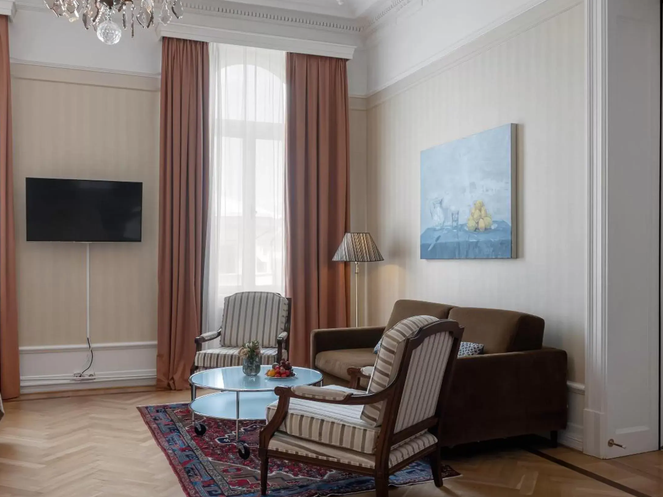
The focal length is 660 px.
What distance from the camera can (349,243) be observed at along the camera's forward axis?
6.06 m

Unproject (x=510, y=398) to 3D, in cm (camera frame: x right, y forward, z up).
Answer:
(105, 389, -88)

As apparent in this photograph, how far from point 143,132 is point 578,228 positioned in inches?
158

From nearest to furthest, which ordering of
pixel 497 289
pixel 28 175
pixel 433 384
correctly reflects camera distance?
pixel 433 384
pixel 497 289
pixel 28 175

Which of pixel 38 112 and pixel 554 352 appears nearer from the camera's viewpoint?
pixel 554 352

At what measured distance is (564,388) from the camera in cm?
404

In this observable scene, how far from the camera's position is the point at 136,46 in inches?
242

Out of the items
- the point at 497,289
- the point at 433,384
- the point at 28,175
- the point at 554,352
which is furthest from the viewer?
the point at 28,175

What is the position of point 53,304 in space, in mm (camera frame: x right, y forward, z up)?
(-2441, 5876, -494)

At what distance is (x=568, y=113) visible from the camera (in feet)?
13.6

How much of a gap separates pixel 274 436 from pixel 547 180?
2.43 metres

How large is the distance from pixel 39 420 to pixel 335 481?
8.45 ft

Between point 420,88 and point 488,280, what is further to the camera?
point 420,88

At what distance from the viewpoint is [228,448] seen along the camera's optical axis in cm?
407

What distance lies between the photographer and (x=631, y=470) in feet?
11.9

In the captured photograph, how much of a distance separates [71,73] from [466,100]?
11.4ft

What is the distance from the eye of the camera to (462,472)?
3.65 metres

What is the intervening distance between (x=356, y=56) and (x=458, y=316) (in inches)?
136

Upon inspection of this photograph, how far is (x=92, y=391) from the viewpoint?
5.88 m

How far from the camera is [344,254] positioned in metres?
6.04

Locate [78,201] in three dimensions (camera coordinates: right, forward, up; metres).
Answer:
(-2.19, 5.78, 0.41)

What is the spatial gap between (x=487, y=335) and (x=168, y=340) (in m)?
3.09
